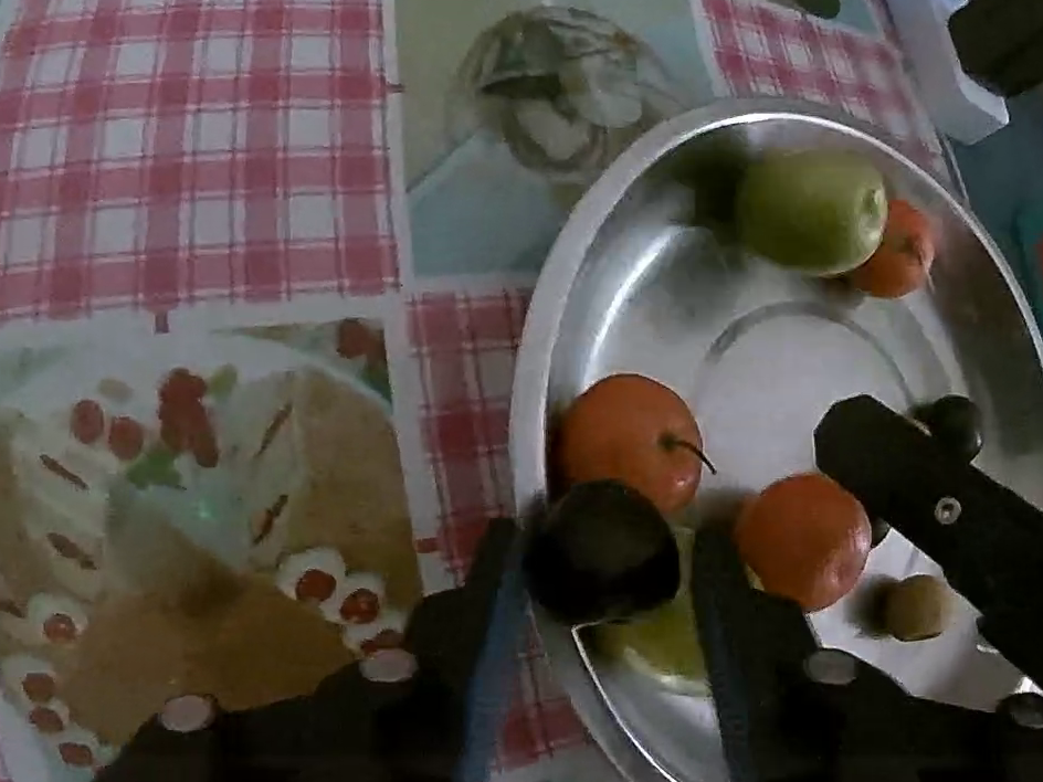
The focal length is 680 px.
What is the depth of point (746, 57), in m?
0.248
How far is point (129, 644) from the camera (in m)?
0.118
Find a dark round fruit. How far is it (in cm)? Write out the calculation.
Pixel: (603, 556)
Edge pixels: (588, 482), (611, 618)
Size in pixels = √((611 - 588)² + (618 - 482)²) = 138 px
True size ≈ 2.6 cm
Distance = focal length × true size / size in pixels = 680 × 2.6 / 138 = 12.8 cm
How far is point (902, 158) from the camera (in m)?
0.225
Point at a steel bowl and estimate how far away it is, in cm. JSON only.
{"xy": [646, 282], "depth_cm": 19.6}
